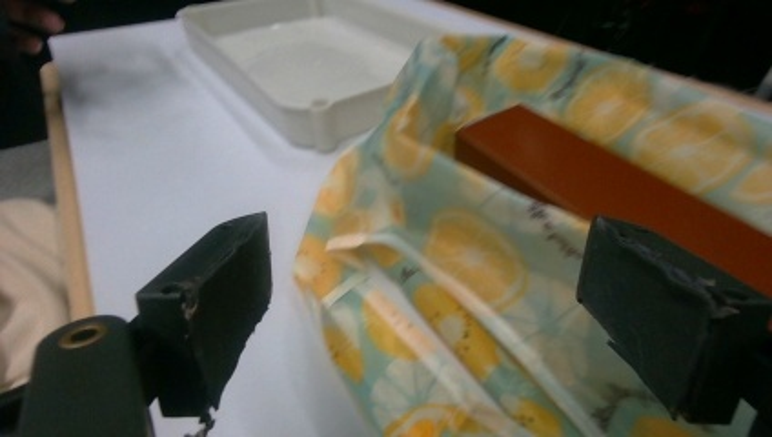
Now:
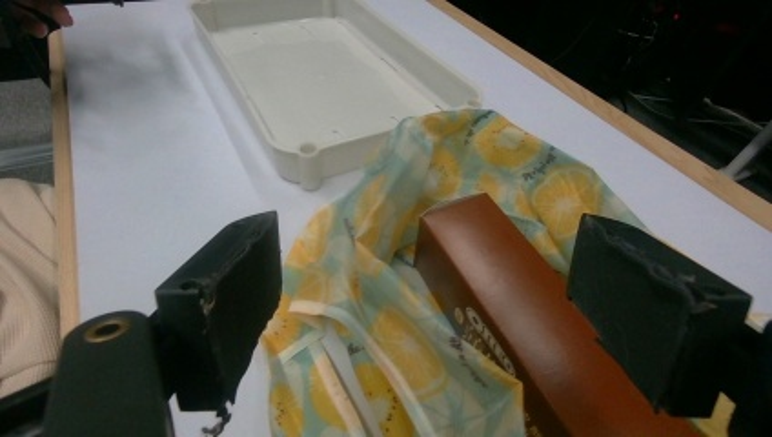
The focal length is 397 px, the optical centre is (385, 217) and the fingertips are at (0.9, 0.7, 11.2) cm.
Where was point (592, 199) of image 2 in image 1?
[637, 90]
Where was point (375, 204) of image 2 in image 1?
[410, 104]
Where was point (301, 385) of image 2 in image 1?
[354, 323]
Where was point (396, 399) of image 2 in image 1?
[469, 316]
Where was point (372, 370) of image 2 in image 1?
[434, 290]
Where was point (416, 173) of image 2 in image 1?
[444, 83]
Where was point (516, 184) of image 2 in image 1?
[545, 108]
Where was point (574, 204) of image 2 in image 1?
[616, 104]
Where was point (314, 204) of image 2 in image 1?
[332, 159]
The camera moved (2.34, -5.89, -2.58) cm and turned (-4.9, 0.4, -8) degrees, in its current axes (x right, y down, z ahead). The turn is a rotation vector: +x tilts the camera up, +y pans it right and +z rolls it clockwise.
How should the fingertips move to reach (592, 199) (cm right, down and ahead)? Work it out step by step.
Same point in image 1: (637, 90)
Lens distortion: small
With the camera's turn undone = (637, 90) rotated by (4.9, -0.4, 8) degrees = (658, 90)
Shift in y = 90 − 199 = -109 px
Pixels from centre = 90 − 217 = -127 px
Depth = (focal length × move down − pixels from centre × move ahead) / shift = (397 × (-5.89) − (-127) × (-2.58)) / (-109) = (-2338.33 − 327.66) / (-109) = -2665.99 / (-109) = 24.5 cm
Right of the camera ≈ 12.9 cm
Down from the camera ≈ -1.2 cm
Offset = (right, down, depth) − fingertips = (12.9, -1.2, 24.5) − (0.9, 0.7, 11.2) = (12.0, -1.9, 13.3) cm
Would the fingertips close on that exact spot? no
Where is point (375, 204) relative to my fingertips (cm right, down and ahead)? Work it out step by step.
Same point in image 1: (410, 104)
Lens distortion: small
With the camera's turn undone = (410, 104) rotated by (4.9, -0.4, 8) degrees = (426, 71)
Shift in y = 71 − 204 = -133 px
Pixels from centre = 71 − 217 = -146 px
Depth = (focal length × move down − pixels from centre × move ahead) / shift = (397 × (-5.89) − (-146) × (-2.58)) / (-133) = (-2338.33 − 376.68) / (-133) = -2715.01 / (-133) = 20.4 cm
Right of the camera = (x − centre x) × depth / focal length = (375 − 385) × 20.4 / 397 = -0.5 cm
Down from the camera = (y − centre y) × depth / focal length = (204 − 217) × 20.4 / 397 = -0.7 cm
Offset = (right, down, depth) − fingertips = (-0.5, -0.7, 20.4) − (0.9, 0.7, 11.2) = (-1.4, -1.4, 9.2) cm
Would the fingertips close on that exact spot? no
